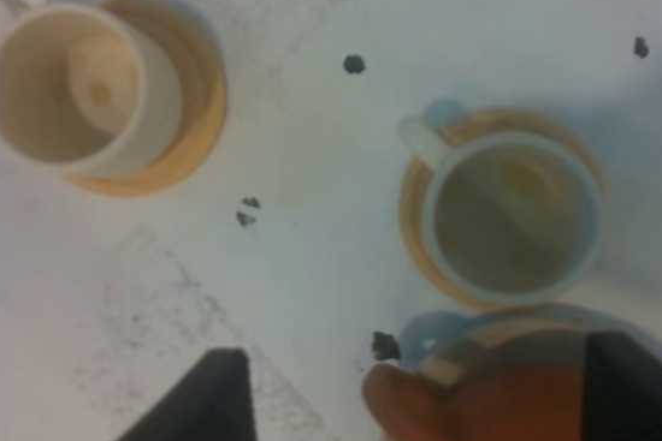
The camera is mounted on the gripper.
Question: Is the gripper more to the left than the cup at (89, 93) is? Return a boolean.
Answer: False

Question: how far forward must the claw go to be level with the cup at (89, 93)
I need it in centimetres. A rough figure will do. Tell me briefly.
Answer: 16 cm from the fingertips.

